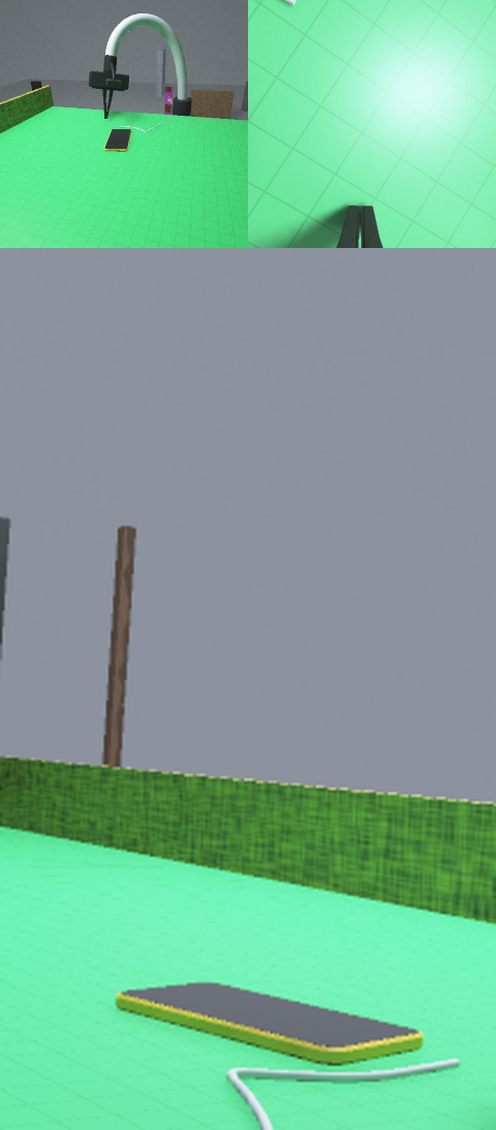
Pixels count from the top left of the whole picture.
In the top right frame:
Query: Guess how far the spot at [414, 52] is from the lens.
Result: Maybe 15 centimetres.
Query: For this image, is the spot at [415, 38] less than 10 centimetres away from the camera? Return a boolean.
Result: false
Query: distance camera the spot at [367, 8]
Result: I'd estimate 15 centimetres.
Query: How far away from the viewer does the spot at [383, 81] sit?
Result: Maybe 15 centimetres.
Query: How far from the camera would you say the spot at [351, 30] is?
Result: Its depth is about 15 centimetres.
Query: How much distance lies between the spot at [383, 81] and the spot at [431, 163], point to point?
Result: Roughly 5 centimetres.
